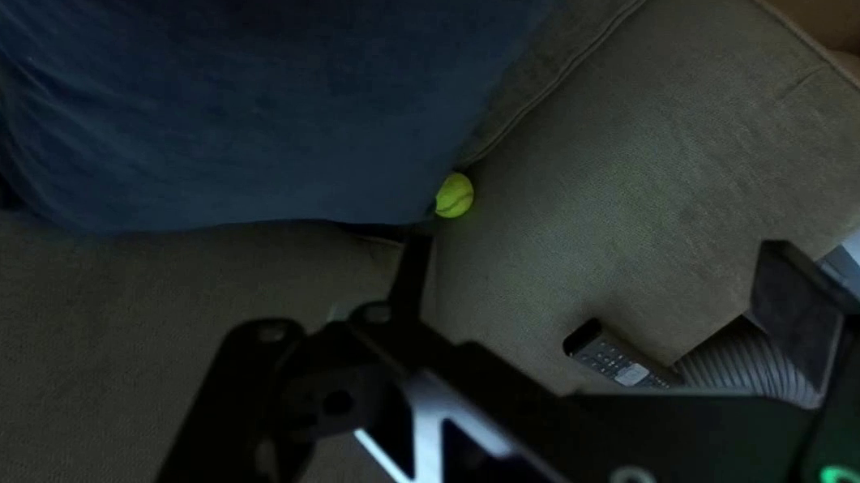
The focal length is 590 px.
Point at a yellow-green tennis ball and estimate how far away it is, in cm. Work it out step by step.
Pixel: (455, 196)
Edge pixels: (445, 217), (465, 176)
Apparent size = sqrt((465 - 445)^2 + (217 - 176)^2) = 46 px
Actual size: about 5.9 cm
Depth = focal length * actual size / apparent size = 590 * 5.9 / 46 = 75.7 cm
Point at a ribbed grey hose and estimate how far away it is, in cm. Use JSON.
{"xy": [737, 362], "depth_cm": 91.4}
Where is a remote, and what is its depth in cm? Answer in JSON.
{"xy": [592, 344], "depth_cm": 64.1}
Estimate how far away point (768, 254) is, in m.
0.153
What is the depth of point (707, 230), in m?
0.640
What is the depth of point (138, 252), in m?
0.516
